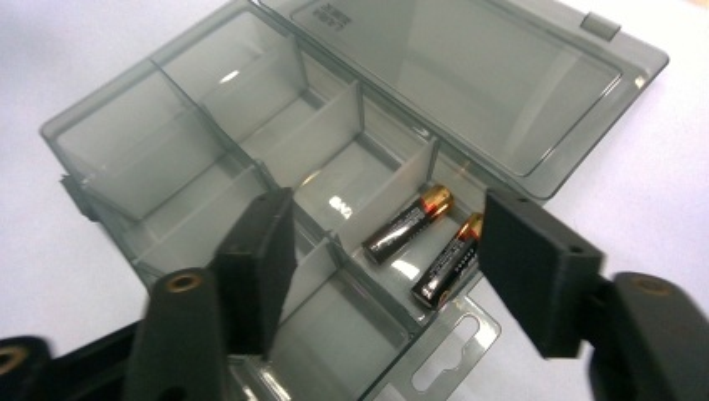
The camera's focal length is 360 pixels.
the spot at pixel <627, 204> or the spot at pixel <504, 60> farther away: The spot at pixel <504, 60>.
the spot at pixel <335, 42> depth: 0.24 metres.
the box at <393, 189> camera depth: 0.16 metres.
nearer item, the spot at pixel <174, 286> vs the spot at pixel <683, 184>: The spot at pixel <174, 286>.
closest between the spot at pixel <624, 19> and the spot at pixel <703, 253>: The spot at pixel <703, 253>.
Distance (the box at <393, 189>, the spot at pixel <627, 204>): 0.12 metres.
